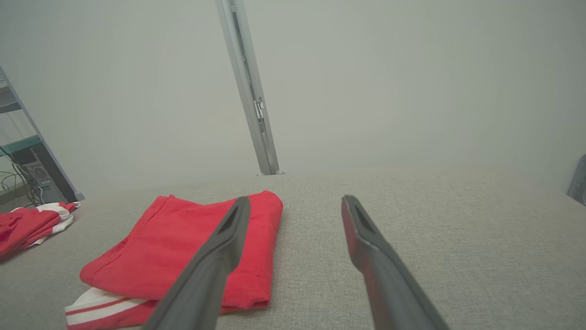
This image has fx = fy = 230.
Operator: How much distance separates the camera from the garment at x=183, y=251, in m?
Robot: 0.242 metres.
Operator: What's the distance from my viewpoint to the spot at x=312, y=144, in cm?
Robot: I'd estimate 76.2 centimetres.
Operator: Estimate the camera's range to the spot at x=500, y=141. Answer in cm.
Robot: 63.9 centimetres.
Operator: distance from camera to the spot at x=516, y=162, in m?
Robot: Depth: 0.655 metres.
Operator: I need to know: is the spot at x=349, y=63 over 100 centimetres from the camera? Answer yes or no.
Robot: No.
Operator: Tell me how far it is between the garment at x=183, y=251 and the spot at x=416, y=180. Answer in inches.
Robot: Estimated: 13.9 inches.
